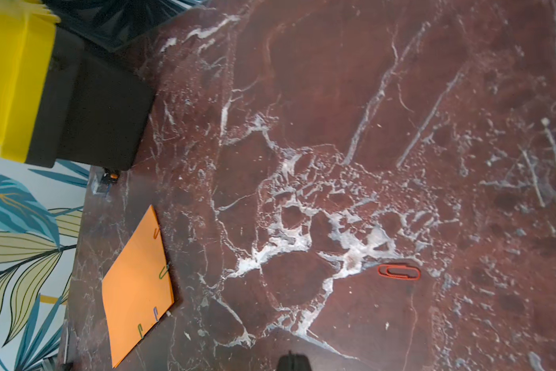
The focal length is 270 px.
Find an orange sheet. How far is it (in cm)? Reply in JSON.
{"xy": [138, 297], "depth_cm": 39.9}
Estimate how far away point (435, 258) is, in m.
0.17
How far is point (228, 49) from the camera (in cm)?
32.7
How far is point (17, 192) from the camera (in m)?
0.59
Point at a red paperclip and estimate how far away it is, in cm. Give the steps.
Location: (412, 272)
Opposite edges: (378, 269), (420, 273)
Span in pixels = √((420 - 378)² + (273 - 269)²) = 42 px
True span ≈ 2.7 cm
Distance from the camera = focal length × true span / span in pixels = 270 × 2.7 / 42 = 17.4 cm
